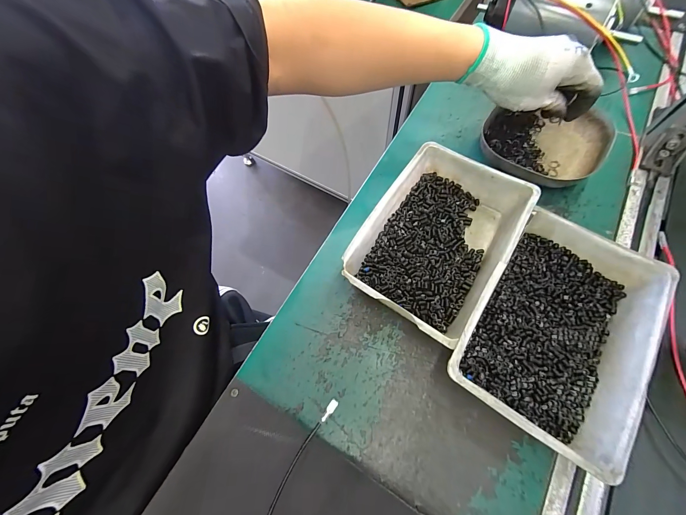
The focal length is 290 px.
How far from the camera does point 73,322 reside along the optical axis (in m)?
0.19

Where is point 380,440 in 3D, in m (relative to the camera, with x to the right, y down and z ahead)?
(0.036, 0.175, 0.279)

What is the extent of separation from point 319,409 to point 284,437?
4.1cm

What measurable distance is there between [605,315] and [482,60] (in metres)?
0.29

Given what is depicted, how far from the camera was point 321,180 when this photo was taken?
1086 millimetres

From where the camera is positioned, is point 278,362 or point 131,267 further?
point 278,362

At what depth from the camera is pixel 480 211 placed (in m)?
0.37

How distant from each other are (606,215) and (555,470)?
29.0 centimetres

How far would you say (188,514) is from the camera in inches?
10.47

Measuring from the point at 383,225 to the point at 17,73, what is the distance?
0.952 feet

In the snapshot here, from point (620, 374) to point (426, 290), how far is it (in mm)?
179

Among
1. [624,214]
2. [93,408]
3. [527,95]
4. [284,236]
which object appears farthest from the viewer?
[284,236]

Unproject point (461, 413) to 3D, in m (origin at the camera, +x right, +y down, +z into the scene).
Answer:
(0.115, 0.152, 0.285)

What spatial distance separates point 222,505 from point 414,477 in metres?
0.18

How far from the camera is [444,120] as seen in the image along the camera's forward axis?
43.6 centimetres

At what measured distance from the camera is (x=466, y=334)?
259 millimetres

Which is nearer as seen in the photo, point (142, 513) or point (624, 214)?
point (142, 513)

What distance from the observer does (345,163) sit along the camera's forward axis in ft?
3.13

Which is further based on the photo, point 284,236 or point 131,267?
point 284,236

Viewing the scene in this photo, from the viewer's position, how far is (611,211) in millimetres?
356

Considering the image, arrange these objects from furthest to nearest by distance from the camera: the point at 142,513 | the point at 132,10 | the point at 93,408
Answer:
the point at 142,513
the point at 93,408
the point at 132,10

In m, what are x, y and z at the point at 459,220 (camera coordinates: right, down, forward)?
(0.142, -0.045, 0.354)

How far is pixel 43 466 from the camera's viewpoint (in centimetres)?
18.9
